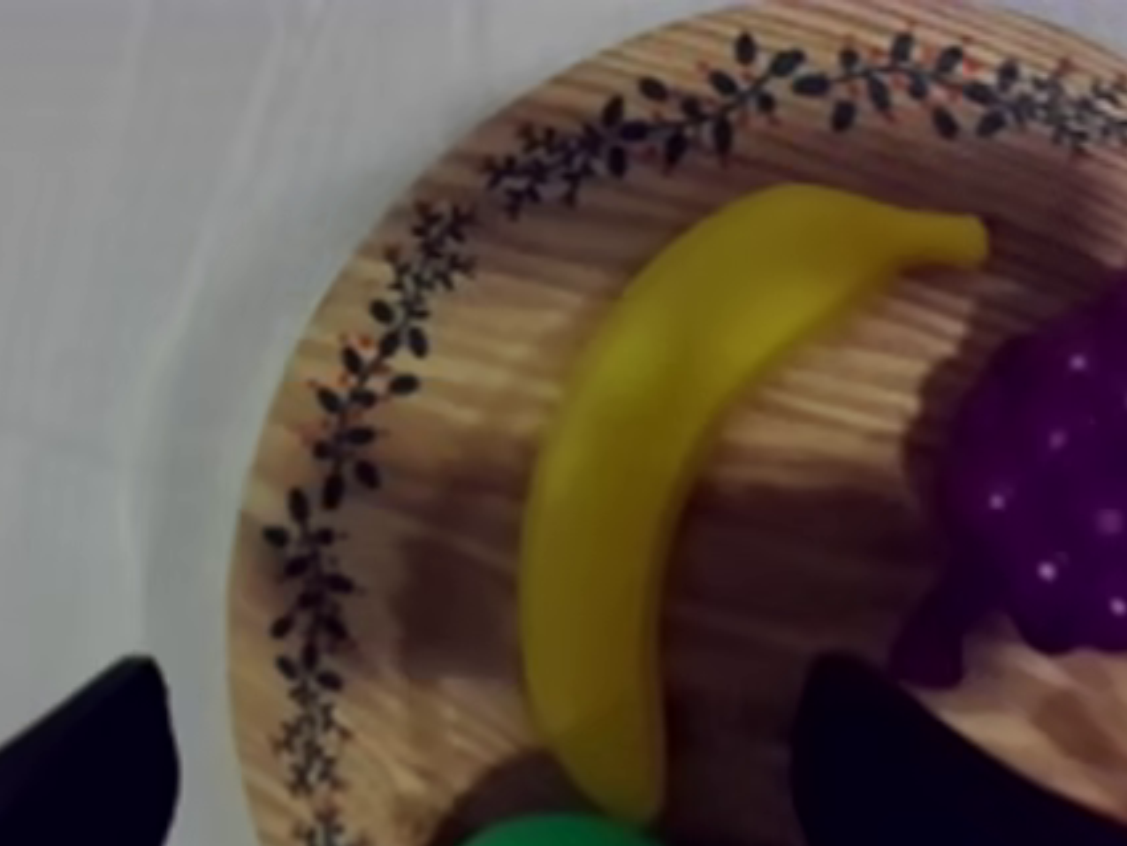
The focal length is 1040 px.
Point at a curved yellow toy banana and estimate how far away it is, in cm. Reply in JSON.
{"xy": [765, 271], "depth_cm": 19.2}
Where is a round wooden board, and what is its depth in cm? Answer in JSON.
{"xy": [955, 110], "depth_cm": 19.7}
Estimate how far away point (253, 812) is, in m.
0.26
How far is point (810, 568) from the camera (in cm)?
21.9
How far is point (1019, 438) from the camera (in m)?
0.17
